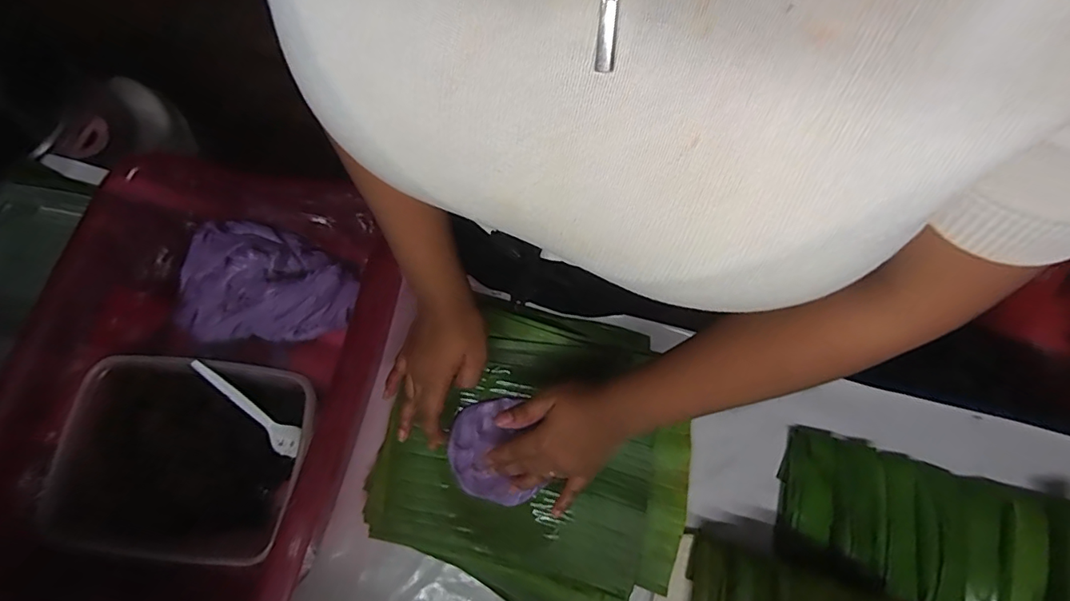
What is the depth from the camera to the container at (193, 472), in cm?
49.5
